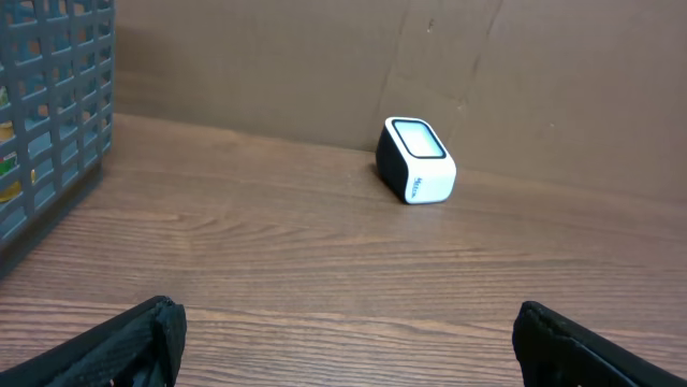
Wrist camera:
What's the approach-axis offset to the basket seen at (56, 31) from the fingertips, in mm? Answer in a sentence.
The forward distance from the fingertips along the gripper's pointing direction to the basket seen at (56, 31) is 203 mm.
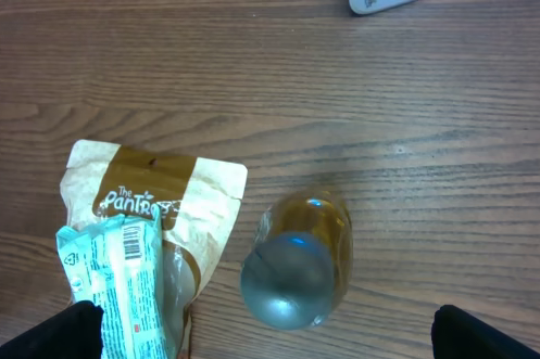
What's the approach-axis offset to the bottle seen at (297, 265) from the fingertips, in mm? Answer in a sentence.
The forward distance from the fingertips along the gripper's pointing direction to the bottle seen at (297, 265) is 21 mm.
